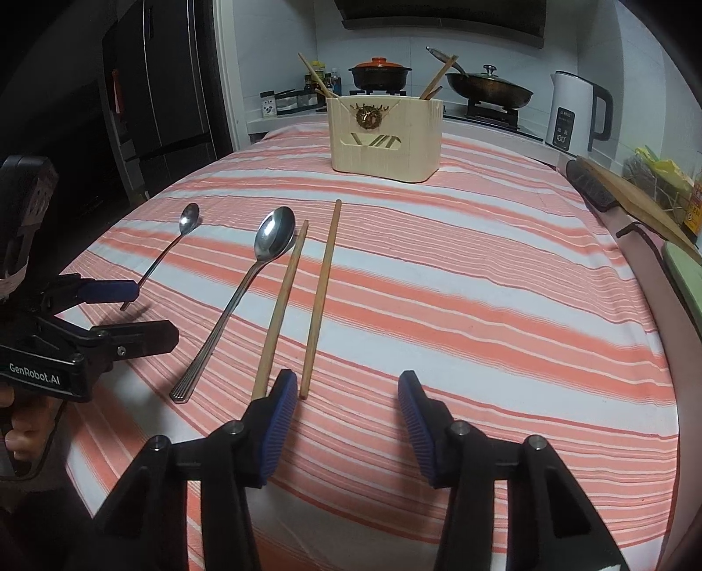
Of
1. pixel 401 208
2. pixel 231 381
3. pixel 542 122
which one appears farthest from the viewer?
pixel 542 122

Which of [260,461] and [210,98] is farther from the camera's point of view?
[210,98]

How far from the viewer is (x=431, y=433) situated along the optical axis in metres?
0.078

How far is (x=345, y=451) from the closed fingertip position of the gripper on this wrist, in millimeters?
38

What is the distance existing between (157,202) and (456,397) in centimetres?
58.4

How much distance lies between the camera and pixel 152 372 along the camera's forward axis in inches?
5.94

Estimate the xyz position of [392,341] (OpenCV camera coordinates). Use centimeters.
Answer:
(2.8, 2.3, 16.5)

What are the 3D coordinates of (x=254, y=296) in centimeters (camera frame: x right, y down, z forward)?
(-7.0, -0.6, 20.0)

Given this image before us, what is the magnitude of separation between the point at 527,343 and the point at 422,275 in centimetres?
9.7

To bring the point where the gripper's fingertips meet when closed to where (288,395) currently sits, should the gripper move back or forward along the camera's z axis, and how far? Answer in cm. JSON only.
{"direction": "back", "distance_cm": 2.6}

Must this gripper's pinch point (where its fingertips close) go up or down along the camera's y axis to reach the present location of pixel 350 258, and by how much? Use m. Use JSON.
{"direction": "up", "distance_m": 0.074}

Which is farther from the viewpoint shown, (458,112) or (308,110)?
(308,110)

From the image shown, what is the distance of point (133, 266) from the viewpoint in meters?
0.256

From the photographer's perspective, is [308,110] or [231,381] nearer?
[231,381]

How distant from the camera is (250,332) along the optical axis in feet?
0.574

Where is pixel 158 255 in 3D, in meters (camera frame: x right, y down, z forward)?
(-0.226, -0.058, 0.264)

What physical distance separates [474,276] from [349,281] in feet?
0.337

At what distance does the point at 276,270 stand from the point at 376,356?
11.5cm

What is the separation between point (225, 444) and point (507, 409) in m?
0.140

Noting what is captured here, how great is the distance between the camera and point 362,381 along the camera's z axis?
0.480 feet

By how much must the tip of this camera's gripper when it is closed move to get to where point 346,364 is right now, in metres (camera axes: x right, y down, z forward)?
(-0.001, -0.001, 0.026)

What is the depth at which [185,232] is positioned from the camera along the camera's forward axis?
0.294 m

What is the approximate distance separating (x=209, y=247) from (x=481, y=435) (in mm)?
289

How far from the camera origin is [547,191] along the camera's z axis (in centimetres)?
33.6

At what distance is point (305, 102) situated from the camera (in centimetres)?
89.8

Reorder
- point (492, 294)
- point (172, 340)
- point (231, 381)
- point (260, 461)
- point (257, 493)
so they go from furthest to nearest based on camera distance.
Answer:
point (492, 294) > point (231, 381) > point (172, 340) > point (257, 493) > point (260, 461)

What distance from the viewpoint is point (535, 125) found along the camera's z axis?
781 mm
